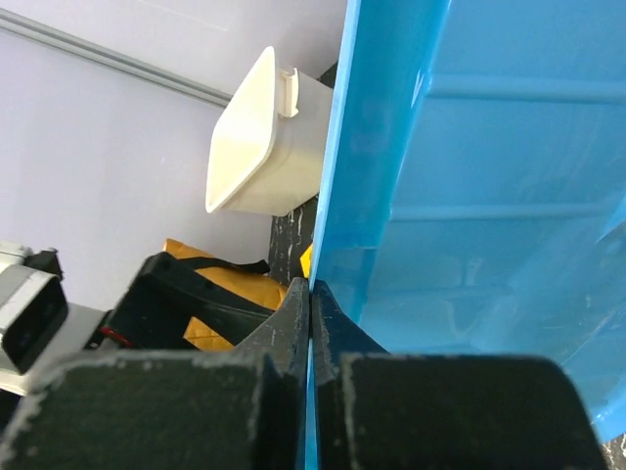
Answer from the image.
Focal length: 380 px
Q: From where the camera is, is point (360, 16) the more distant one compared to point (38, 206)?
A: No.
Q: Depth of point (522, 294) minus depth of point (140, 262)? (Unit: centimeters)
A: -67.2cm.
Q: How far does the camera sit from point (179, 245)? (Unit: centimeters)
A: 73.9cm.
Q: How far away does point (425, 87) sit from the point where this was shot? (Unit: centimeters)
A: 11.4cm.
